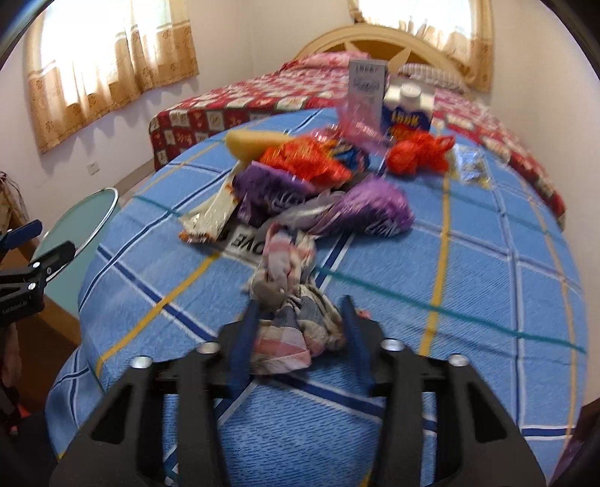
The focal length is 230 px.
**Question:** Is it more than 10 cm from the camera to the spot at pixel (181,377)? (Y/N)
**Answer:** N

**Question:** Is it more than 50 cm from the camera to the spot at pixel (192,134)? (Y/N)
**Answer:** Y

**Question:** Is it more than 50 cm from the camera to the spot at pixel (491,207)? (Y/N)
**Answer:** N

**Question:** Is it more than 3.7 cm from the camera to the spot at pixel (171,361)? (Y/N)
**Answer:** Y

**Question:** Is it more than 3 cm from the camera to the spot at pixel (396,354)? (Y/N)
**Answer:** Y

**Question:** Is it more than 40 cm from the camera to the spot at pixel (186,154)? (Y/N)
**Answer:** N

